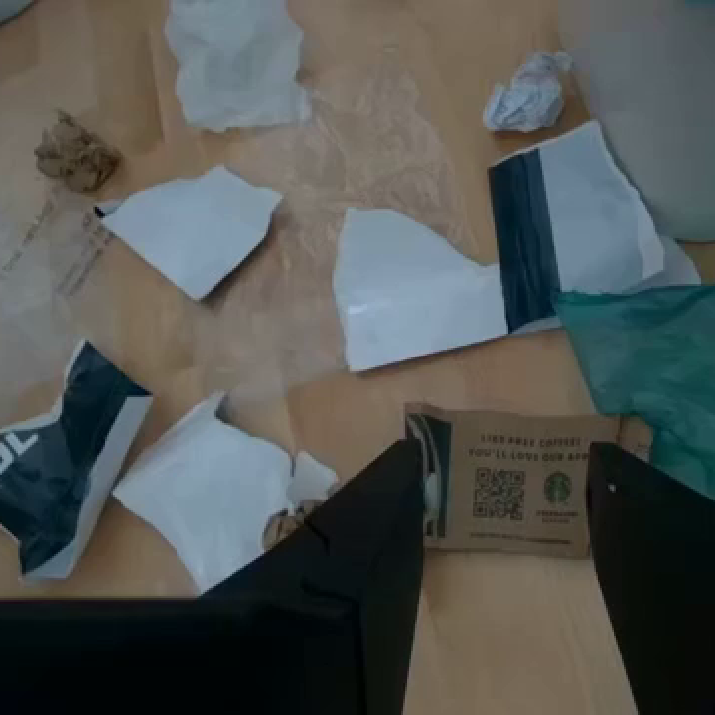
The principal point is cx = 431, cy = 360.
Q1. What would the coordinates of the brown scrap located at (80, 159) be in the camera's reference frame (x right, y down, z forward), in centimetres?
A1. (-22.2, -12.1, 39.0)

